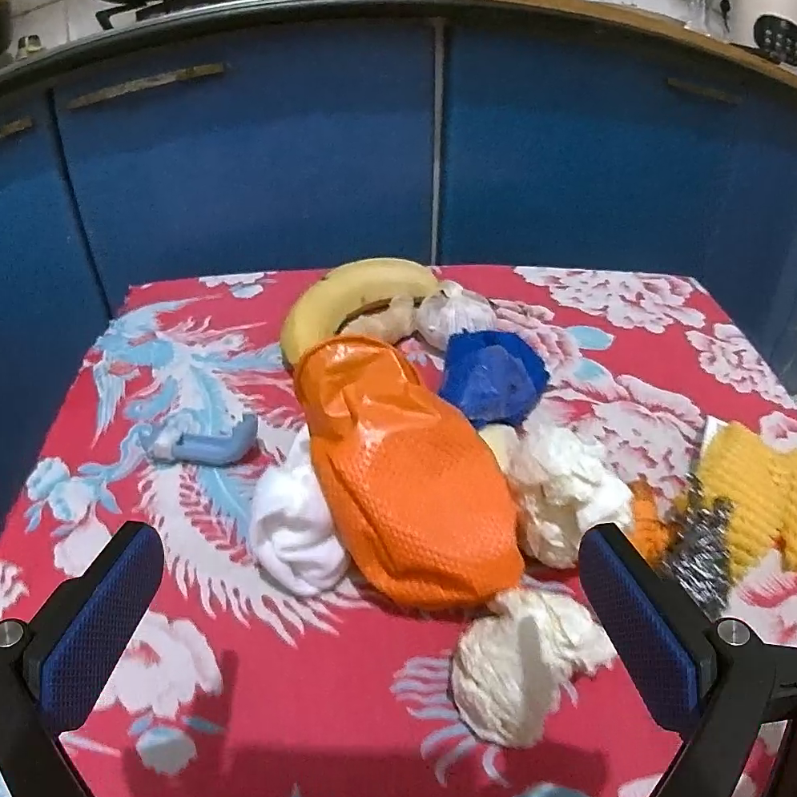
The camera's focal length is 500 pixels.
Question: In actual dimensions, is the white sock-like cloth at (295,541) or the orange plastic bag at (415,487) shorter in length?
Answer: The white sock-like cloth

Question: Would a robot that picked up the banana at (348,288) and carried it to the orange plastic bag at (415,487) need to move it farther from the camera or closer to the camera?
Answer: Closer

Question: To reach the red floral cloth at (263,730) in this image, which way should the white sock-like cloth at (295,541) go vertically?
Answer: Down

